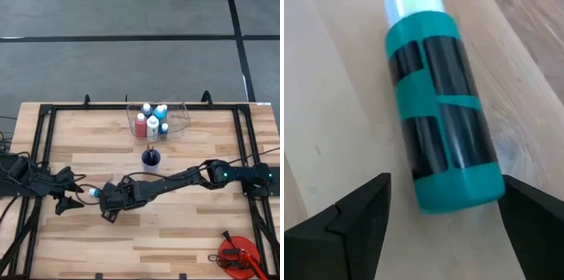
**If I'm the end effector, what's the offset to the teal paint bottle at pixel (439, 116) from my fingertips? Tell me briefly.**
4 millimeters left, 33 millimeters up and 11 millimeters back in the gripper frame.

